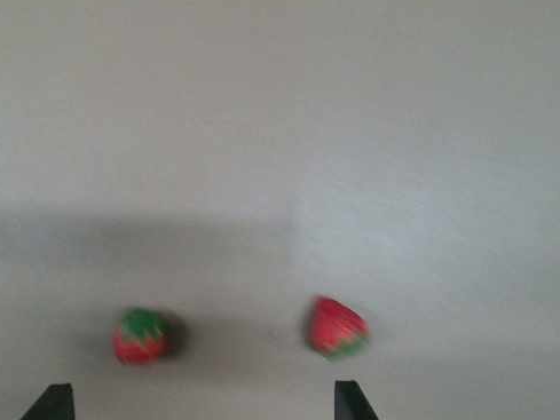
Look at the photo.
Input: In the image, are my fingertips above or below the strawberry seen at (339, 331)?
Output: below
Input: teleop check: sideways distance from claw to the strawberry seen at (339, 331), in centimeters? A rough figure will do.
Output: 7 cm to the right
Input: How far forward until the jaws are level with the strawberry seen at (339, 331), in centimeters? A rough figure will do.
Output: 9 cm
